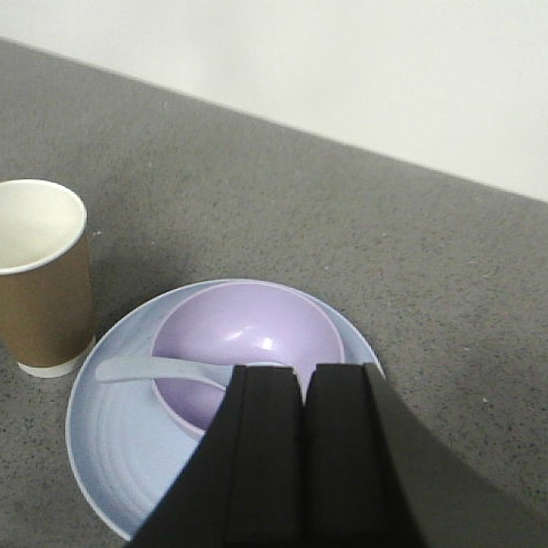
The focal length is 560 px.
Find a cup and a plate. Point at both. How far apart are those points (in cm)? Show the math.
Cup: at (13, 236), depth ≈ 40.2 cm
Plate: at (127, 448), depth ≈ 38.4 cm
Gap in the image plane ≈ 16.8 cm
Depth gap = 40.2 - 38.4 = 1.8 cm
Straight-line distance = √(gap in the image plane² + depth gap²) = √(16.8² + 1.8²) = 16.9 cm
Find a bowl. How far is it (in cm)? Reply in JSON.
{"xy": [251, 322], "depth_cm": 44.6}
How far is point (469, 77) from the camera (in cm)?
59.8
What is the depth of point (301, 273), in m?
0.532
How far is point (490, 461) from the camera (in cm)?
41.2
